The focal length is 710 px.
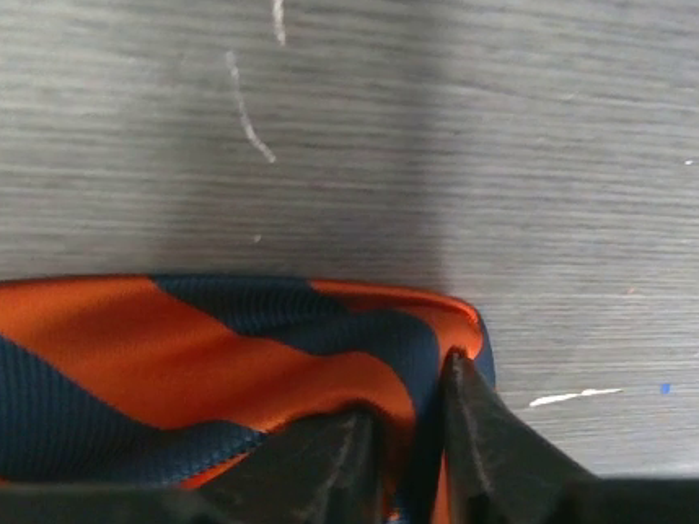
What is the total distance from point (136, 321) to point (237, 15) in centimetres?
6.1

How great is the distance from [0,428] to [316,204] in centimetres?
6.6

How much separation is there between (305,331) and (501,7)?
67mm

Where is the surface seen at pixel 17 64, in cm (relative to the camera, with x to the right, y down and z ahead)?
(-4.1, -2.4, 9.2)

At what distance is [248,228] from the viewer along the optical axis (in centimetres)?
12.2

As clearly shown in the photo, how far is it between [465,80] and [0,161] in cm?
6.7

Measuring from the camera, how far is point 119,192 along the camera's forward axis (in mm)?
112

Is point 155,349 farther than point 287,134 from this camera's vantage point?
Yes

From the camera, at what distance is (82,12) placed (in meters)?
0.087

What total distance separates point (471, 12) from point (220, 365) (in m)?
0.074

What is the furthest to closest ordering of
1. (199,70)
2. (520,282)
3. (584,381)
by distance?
(584,381)
(520,282)
(199,70)

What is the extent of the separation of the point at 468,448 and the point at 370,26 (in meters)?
0.055

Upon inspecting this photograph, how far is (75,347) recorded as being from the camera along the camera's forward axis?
12.6 cm

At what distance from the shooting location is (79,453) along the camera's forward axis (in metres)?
0.126

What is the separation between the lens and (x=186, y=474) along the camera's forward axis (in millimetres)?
117

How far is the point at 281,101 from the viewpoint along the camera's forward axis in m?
0.100

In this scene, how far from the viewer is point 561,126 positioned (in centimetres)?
10.8

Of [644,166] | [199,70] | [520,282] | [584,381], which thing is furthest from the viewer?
[584,381]

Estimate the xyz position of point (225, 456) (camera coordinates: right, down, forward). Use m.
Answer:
(-0.020, 0.032, 0.118)

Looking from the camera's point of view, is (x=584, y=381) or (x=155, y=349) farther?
(x=584, y=381)

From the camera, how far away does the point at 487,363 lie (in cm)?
16.2

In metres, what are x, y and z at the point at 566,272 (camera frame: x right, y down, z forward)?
(0.045, 0.002, 0.143)

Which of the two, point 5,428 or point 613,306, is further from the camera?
point 613,306
